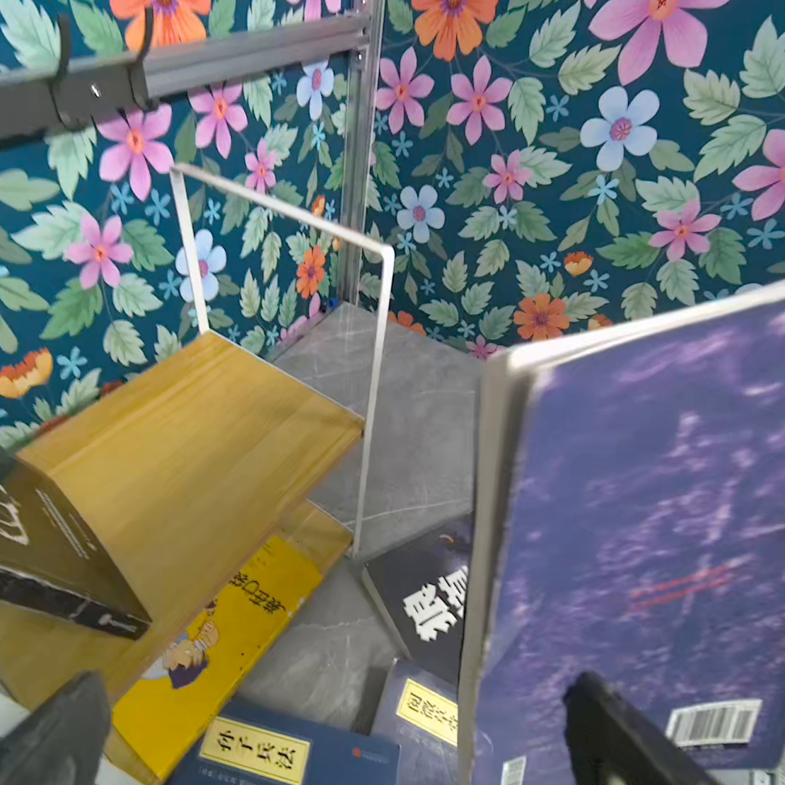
The yellow label @ (265,752), left or right of the fingertips, and how much? left 6.7 cm
What's the approach-axis offset to the yellow label @ (265,752) from the fingertips? approximately 18.2 cm
